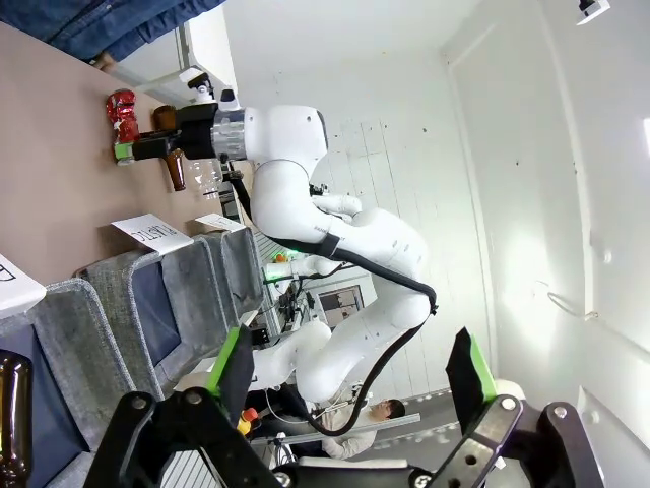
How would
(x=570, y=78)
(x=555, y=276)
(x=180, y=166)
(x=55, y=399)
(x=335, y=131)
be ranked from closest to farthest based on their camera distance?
(x=55, y=399), (x=180, y=166), (x=570, y=78), (x=555, y=276), (x=335, y=131)

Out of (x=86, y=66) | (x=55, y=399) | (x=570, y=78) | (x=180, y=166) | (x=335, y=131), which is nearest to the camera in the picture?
(x=55, y=399)

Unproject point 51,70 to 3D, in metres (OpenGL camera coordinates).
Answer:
(-0.396, 0.271, -0.354)

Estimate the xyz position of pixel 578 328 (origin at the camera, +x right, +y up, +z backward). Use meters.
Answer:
(1.646, -0.439, -2.049)

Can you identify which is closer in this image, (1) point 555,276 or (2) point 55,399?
(2) point 55,399

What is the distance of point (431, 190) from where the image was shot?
312.8 cm

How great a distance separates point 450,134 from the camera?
119.47 inches

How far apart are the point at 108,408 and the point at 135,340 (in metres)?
0.096

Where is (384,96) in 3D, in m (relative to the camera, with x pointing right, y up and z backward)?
(0.460, 1.477, -2.996)

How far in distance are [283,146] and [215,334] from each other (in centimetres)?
44.4

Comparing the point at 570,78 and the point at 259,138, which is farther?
the point at 570,78

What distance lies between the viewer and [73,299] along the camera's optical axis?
13.12 inches

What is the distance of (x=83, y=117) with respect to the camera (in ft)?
1.447

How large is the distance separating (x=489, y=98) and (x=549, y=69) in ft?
2.559

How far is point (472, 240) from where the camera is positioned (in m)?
3.187

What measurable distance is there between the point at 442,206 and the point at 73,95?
10.075 ft

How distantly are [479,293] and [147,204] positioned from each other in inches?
125.43

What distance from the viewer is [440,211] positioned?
3.156 metres

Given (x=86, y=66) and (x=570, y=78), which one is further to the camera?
(x=570, y=78)

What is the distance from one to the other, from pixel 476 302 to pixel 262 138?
10.432ft

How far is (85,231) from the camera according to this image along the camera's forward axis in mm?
431

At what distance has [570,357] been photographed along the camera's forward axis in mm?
2185

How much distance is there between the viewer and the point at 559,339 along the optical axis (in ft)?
7.540
